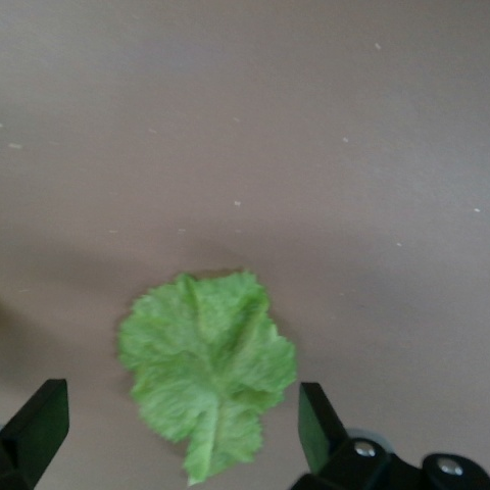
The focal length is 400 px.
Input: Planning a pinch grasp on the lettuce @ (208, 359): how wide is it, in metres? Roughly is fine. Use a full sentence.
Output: The real-world width of the lettuce @ (208, 359) is close to 0.11 m.
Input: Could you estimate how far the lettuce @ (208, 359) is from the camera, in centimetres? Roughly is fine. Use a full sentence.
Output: Relative to the camera, the lettuce @ (208, 359) sits at a depth of 27 cm.
